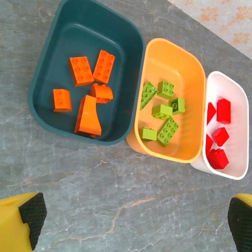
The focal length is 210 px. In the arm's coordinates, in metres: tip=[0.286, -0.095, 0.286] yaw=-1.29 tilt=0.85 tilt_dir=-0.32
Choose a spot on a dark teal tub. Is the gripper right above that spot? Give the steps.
Dark teal tub: pixel (61, 37)
Going straight down, the gripper lands at: (44, 182)
Gap right in the image ≈ 0.009 m
Gap up in the image ≈ 0.259 m
Image right, in the arm's axes = (cos(yaw), sin(yaw)) = (cos(-1.29), sin(-1.29)) = (0.277, -0.961)
Image up, in the arm's axes = (-sin(yaw), cos(yaw)) = (0.961, 0.277)
Move = gap right · image right + gap up · image up = 0.009 · (0.277, -0.961) + 0.259 · (0.961, 0.277) = (0.251, 0.063) m
Goal = tip + move = (0.286, -0.095) + (0.251, 0.063) = (0.537, -0.032) m
Distance to move = √(0.251² + 0.063²) = 0.259 m
Lined up (within 0.02 m)? 0.259 ≥ 0.02, so no
